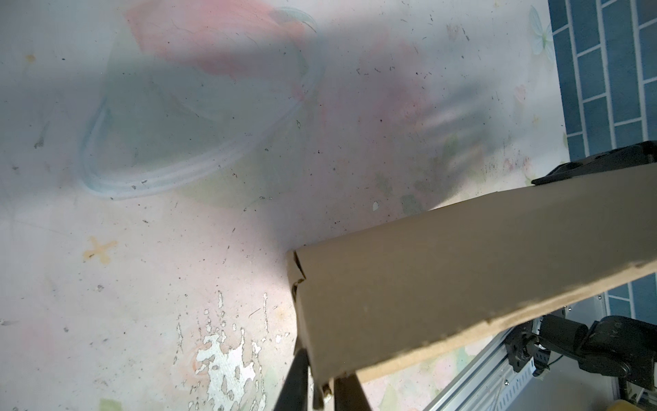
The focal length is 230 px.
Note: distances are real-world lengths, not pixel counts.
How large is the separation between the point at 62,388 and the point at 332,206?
0.288 metres

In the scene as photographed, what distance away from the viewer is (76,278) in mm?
192

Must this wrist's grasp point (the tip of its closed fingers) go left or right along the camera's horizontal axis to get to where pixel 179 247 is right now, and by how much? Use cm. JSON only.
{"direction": "left", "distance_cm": 13.4}

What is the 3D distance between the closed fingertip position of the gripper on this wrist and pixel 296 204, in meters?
0.188

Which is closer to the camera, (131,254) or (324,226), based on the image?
(131,254)

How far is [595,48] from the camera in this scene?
0.489m

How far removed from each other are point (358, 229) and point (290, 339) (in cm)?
14.8

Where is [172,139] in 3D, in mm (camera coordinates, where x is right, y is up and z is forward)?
(-138, 74, 216)

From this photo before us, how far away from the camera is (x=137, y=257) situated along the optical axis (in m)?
0.208

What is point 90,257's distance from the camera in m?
0.195

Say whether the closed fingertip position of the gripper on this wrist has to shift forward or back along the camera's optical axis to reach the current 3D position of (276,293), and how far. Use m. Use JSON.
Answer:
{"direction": "forward", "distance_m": 0.166}

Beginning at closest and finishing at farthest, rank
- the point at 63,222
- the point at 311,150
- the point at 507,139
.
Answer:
1. the point at 63,222
2. the point at 311,150
3. the point at 507,139

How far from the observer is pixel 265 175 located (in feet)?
0.824

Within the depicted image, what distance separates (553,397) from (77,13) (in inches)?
37.78

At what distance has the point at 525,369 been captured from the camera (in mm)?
467

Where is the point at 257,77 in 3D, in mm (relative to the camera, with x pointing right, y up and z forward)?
(-66, 146, 245)

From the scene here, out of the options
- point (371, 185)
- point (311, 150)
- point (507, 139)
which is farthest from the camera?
point (507, 139)

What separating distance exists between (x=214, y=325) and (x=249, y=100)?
0.725 ft

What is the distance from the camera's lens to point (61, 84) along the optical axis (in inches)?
7.30

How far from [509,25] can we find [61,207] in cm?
68.0

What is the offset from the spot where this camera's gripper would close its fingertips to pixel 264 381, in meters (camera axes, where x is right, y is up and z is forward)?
(-0.060, -0.112, 0.163)

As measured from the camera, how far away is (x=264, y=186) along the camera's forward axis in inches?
9.89

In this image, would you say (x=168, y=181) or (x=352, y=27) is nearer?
(x=168, y=181)

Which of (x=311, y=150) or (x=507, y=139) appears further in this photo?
(x=507, y=139)

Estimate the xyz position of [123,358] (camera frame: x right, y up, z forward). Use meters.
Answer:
(-0.176, -0.111, 0.206)

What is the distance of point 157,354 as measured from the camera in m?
0.217
